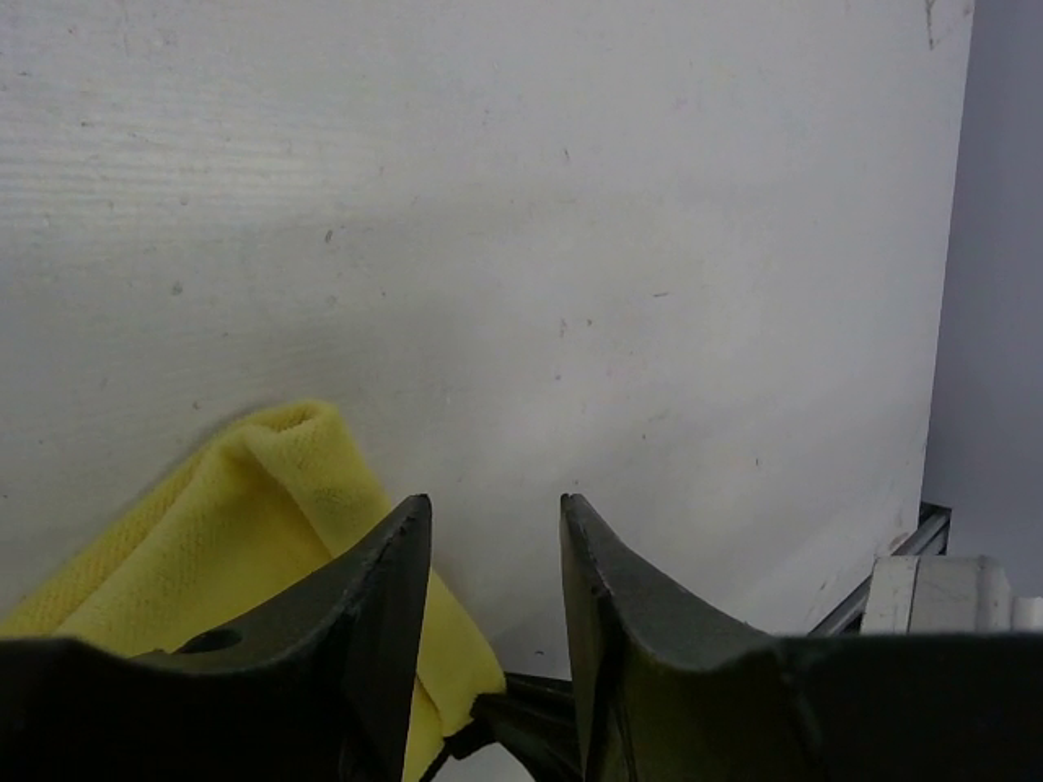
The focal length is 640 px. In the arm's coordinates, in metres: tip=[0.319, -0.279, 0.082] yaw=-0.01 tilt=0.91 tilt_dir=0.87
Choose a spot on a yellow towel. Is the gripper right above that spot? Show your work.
Yellow towel: pixel (277, 496)
Where the gripper would land: (358, 438)
Error right in the image ≈ -0.028 m
Error up in the image ≈ -0.011 m
Image right, in the arm's axes = (cos(yaw), sin(yaw)) = (cos(-0.01), sin(-0.01)) = (1.000, -0.010)
Image up, in the arm's axes = (-sin(yaw), cos(yaw)) = (0.010, 1.000)
Move = error right × image right + error up × image up = -0.028 × (1.000, -0.010) + (-0.011) × (0.010, 1.000) = (-0.028, -0.011) m
Target = tip + move = (0.319, -0.279) + (-0.028, -0.011) = (0.291, -0.290) m
Distance to move = √((-0.028)² + (-0.011)²) = 0.030 m
Lined up (within 0.02 m)? 0.030 ≥ 0.02, so no
